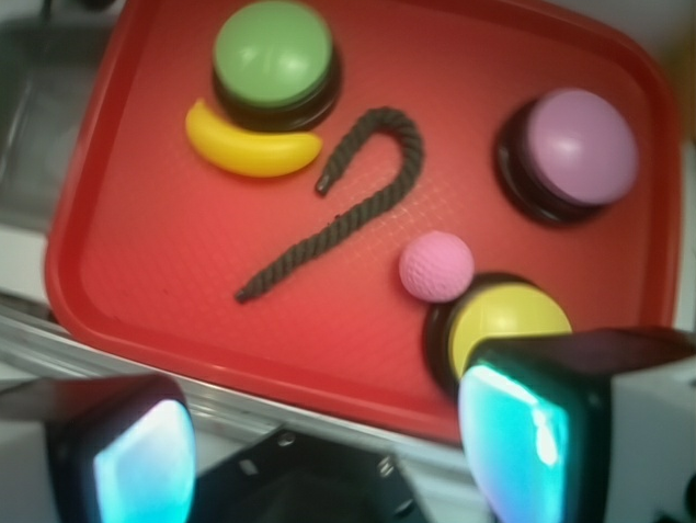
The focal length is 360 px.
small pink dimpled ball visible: Yep.
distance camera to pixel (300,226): 9 inches.
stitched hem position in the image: Not in frame.
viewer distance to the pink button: 8 inches.
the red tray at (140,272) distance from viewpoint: 9 inches.
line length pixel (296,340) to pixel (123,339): 4 inches.
